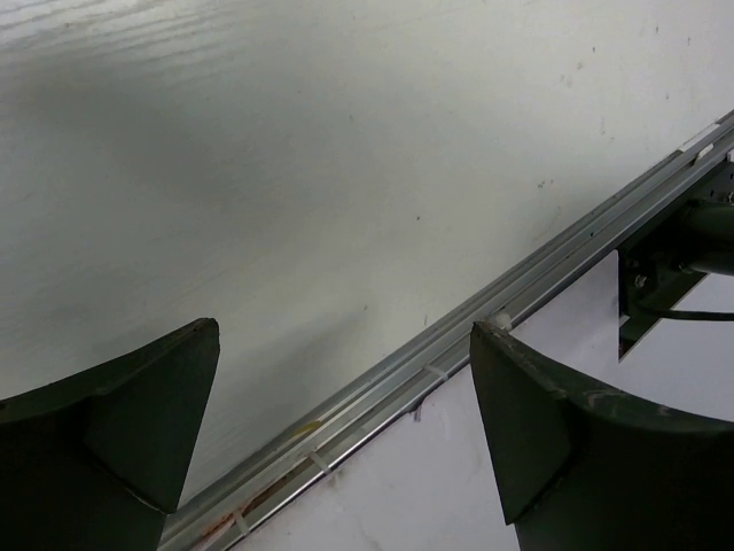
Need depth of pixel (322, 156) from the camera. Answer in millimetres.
About 222 mm
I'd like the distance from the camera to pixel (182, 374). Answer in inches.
About 4.8 in
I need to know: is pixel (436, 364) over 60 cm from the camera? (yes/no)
No
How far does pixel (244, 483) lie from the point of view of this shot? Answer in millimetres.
About 236 mm
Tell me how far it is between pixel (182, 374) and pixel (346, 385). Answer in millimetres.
About 146 mm
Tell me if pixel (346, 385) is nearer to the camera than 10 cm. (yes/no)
No
